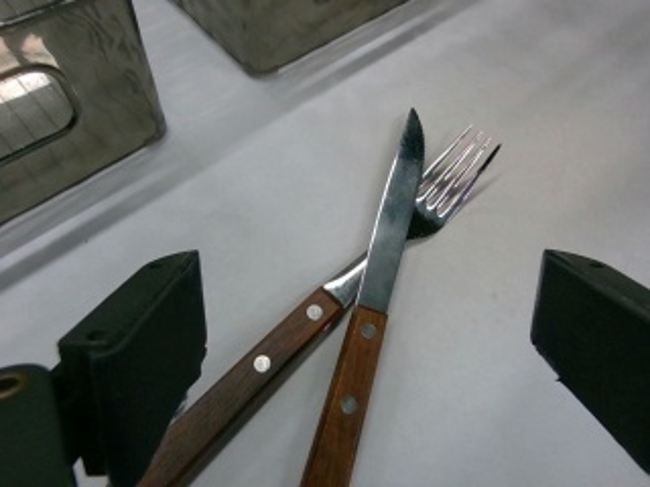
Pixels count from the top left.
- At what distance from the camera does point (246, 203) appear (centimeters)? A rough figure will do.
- ~20cm.
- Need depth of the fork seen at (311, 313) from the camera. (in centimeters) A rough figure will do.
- ~17cm.
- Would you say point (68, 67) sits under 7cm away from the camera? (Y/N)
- N.
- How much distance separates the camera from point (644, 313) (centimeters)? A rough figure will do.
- ~7cm.
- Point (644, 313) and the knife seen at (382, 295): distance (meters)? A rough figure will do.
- ~0.11m.
